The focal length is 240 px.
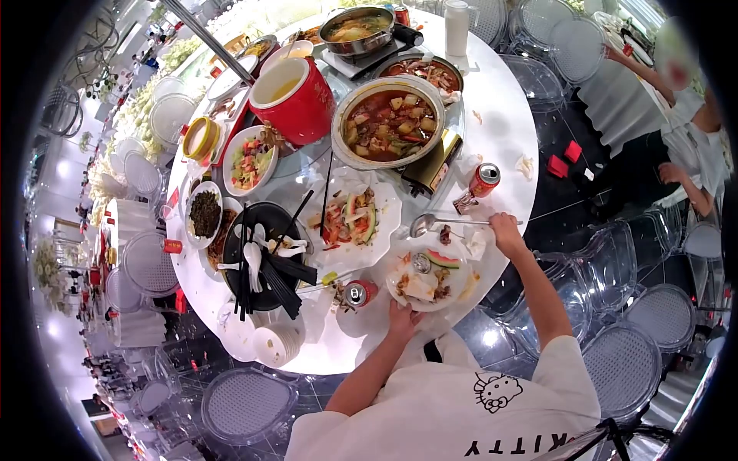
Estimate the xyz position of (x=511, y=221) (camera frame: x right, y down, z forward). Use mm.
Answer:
(308, -27, 497)

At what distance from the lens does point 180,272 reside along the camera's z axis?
815mm

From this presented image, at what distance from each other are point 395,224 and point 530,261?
1.076ft

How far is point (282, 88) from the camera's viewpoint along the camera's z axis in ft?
1.793

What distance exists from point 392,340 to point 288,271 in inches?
10.69

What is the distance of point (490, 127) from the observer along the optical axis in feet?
2.055

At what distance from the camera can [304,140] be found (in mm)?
673

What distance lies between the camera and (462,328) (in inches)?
50.20

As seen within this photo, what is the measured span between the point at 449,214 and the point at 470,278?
180 mm

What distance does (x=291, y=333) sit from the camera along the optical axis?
59.9 centimetres

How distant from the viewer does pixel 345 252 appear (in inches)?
23.72

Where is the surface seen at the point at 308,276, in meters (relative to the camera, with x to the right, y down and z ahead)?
(-0.149, 0.090, 0.466)

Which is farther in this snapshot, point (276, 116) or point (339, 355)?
point (339, 355)

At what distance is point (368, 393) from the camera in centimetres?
38.6

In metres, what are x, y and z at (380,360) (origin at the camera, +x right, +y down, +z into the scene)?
(0.000, 0.257, 0.426)

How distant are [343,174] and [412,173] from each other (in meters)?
0.187

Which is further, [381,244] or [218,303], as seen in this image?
[218,303]

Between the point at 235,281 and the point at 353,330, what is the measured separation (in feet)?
1.197

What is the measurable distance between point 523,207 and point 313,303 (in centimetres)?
67.4

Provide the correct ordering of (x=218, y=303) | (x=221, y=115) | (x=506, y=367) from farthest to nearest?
(x=506, y=367) → (x=218, y=303) → (x=221, y=115)

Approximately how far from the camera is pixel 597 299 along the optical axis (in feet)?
2.510

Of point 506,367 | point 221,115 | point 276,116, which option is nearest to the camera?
point 276,116

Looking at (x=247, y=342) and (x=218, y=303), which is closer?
(x=247, y=342)
